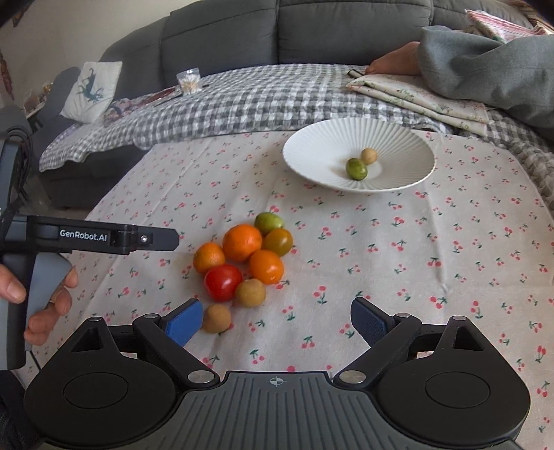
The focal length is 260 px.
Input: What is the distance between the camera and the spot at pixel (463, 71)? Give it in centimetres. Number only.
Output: 35.7
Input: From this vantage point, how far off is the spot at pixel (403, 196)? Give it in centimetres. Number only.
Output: 31.2
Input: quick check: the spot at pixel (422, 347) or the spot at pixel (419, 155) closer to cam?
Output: spot at pixel (422, 347)
